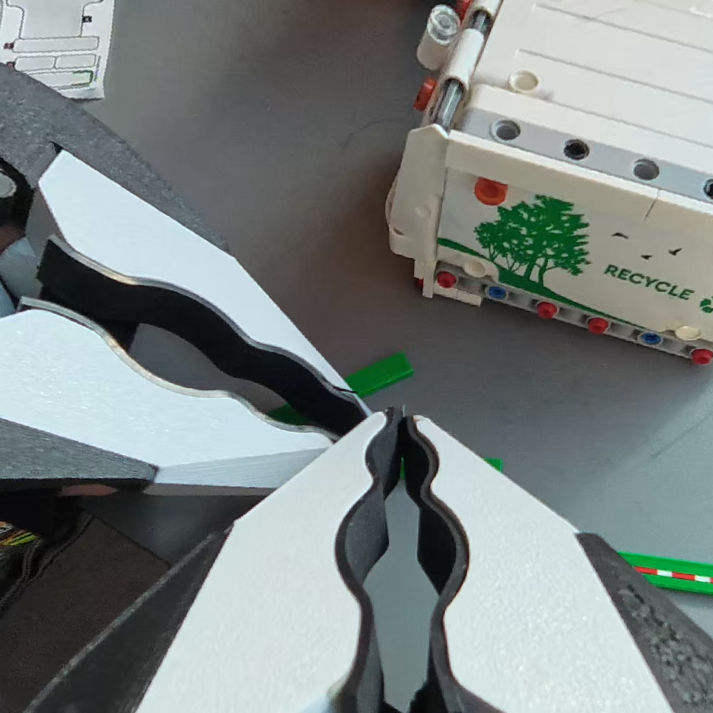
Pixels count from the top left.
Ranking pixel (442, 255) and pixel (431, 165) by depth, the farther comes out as pixel (442, 255).
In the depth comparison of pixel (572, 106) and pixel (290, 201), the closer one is pixel (572, 106).
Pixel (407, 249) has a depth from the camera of 188 mm.
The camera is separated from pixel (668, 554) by 147 mm.
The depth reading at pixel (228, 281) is 158 mm.
